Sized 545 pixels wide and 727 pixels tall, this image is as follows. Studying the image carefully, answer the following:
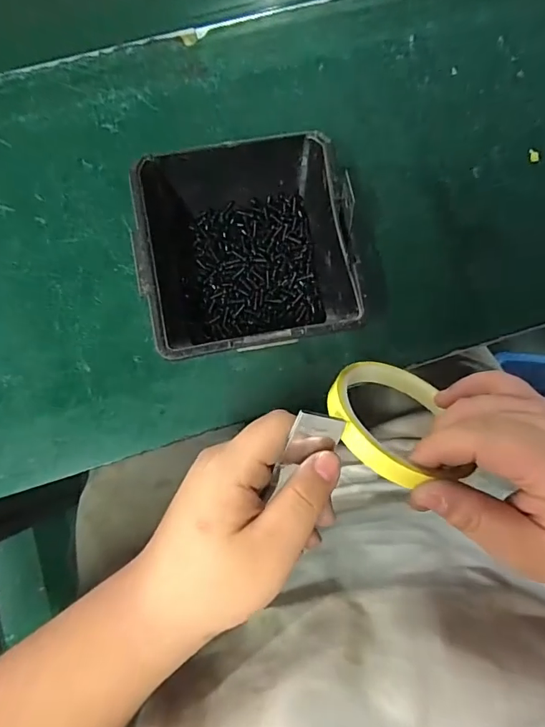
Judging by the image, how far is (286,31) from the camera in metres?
0.34

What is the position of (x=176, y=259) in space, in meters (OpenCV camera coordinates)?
(-0.063, -0.068, 0.299)

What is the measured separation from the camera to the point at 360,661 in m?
0.23

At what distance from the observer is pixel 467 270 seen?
34.0 cm

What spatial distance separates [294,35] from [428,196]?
0.514 feet

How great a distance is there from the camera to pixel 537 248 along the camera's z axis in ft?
1.13

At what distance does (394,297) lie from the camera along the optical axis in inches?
12.94

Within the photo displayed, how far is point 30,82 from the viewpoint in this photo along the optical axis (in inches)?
12.94

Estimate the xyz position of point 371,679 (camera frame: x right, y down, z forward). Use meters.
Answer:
(0.049, 0.155, 0.224)

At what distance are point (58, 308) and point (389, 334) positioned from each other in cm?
22.8

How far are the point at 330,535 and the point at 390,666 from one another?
101mm

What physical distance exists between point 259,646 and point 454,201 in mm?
322

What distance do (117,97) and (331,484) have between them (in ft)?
1.00

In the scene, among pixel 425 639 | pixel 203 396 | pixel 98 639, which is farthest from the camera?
pixel 203 396

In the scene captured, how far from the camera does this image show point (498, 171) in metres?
0.34

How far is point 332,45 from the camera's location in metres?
0.34

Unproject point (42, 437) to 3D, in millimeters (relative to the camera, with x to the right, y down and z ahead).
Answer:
(-148, 48, 296)

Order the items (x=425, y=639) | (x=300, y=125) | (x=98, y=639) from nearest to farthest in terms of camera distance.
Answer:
(x=98, y=639), (x=425, y=639), (x=300, y=125)

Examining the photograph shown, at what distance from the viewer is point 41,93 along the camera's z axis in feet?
1.07

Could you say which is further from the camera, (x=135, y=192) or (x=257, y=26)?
(x=257, y=26)

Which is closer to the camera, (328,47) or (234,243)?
(234,243)

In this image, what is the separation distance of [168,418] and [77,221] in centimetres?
15.2

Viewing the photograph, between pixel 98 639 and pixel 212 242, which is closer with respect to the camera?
pixel 98 639
